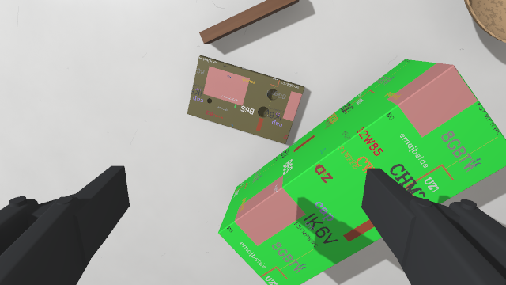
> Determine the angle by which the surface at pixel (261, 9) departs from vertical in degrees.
about 89°
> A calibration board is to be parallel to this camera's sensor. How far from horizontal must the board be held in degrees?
about 19°
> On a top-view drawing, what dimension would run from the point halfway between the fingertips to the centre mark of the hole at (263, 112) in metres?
about 0.010 m
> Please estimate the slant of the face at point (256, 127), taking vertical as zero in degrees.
about 90°
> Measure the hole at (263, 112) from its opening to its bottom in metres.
about 0.008 m
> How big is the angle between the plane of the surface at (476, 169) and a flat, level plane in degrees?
about 0°
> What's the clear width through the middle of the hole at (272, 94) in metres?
about 0.012 m
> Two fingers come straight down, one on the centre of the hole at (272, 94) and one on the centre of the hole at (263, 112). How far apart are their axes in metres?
about 0.021 m
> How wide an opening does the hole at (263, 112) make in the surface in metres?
about 0.012 m
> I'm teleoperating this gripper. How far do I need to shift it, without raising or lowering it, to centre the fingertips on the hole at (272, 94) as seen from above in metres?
about 0.014 m
